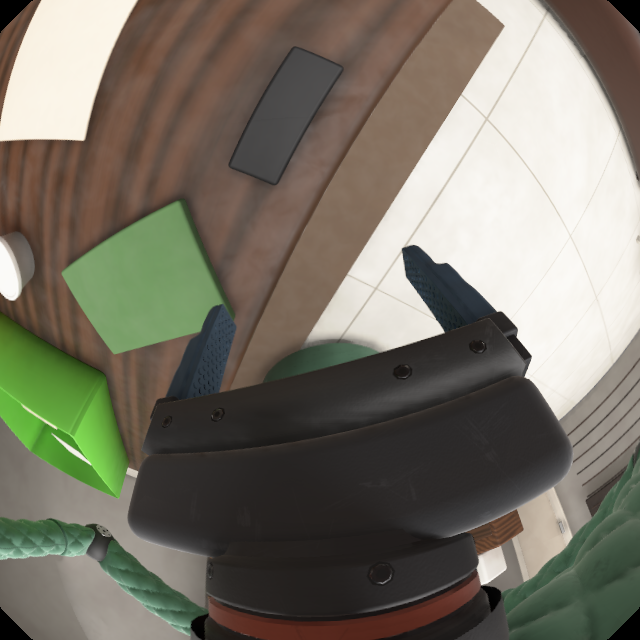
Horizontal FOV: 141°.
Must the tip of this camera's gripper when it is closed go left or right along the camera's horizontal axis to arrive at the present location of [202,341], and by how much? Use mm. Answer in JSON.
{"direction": "left", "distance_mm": 57}

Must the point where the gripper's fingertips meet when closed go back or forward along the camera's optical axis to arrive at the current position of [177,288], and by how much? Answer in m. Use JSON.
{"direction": "forward", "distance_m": 0.101}

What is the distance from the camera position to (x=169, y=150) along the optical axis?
0.598ft

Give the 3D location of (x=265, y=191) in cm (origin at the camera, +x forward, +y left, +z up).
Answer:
(22.1, 5.1, 12.1)

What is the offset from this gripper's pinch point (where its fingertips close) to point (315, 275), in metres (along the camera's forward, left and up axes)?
(0.534, 0.008, 0.101)

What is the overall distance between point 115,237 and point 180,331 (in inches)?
5.43

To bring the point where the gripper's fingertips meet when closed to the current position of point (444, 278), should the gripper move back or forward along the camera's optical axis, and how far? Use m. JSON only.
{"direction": "back", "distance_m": 0.049}

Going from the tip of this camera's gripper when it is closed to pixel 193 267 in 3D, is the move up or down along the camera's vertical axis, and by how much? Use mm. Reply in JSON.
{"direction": "up", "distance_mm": 35}

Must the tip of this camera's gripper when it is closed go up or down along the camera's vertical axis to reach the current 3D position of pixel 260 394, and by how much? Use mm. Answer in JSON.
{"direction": "down", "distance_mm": 39}

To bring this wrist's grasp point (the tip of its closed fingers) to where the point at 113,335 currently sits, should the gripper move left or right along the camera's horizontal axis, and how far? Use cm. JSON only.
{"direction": "left", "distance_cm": 28.4}

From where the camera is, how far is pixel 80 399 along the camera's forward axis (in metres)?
0.282

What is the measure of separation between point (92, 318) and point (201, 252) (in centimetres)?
20.9

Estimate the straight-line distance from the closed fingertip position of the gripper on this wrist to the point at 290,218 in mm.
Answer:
121

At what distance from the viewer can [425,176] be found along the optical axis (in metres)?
0.545

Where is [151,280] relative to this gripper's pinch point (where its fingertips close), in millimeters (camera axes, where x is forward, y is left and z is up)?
(91, 182, 25)

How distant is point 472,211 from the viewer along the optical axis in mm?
599

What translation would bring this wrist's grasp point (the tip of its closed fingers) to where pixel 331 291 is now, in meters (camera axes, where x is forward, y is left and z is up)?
(0.567, -0.036, 0.061)

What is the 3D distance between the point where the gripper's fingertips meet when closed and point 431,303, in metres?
0.068

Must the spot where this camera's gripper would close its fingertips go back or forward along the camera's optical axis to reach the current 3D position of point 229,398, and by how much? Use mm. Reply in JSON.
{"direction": "back", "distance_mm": 83}
